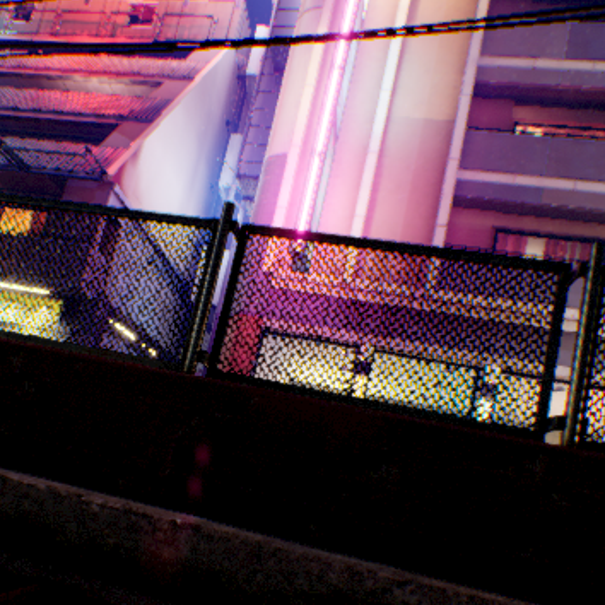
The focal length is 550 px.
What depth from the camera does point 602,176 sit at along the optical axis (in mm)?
14694

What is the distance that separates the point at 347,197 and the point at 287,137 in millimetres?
2450

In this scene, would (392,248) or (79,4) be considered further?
(79,4)

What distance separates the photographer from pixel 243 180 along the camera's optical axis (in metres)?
17.4

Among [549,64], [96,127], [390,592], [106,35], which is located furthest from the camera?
[106,35]

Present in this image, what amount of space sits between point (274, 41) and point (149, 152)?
11.6 metres

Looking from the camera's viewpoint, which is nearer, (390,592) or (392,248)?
(390,592)

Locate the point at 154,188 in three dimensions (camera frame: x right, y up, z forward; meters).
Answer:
(-4.81, 3.46, 17.74)

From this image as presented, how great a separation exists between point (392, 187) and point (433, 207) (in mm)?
1168

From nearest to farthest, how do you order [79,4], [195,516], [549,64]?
[195,516] → [549,64] → [79,4]

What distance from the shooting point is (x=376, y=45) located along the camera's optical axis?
54.6 ft

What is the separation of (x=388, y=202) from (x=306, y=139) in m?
2.89

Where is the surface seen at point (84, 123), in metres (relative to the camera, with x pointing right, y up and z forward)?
(-7.17, 5.62, 18.13)

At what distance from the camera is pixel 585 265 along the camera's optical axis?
3.63m

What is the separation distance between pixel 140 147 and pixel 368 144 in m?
6.44

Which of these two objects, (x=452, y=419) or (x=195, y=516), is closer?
(x=195, y=516)

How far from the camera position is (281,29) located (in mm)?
19984

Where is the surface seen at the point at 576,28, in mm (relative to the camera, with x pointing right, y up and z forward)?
(6548, 6490, 16093)

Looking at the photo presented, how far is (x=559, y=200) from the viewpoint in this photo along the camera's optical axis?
14564mm

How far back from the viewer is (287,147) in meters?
15.8

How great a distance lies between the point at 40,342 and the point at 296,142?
12484 mm

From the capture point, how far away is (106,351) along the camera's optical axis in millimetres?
3828

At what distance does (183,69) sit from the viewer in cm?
2183
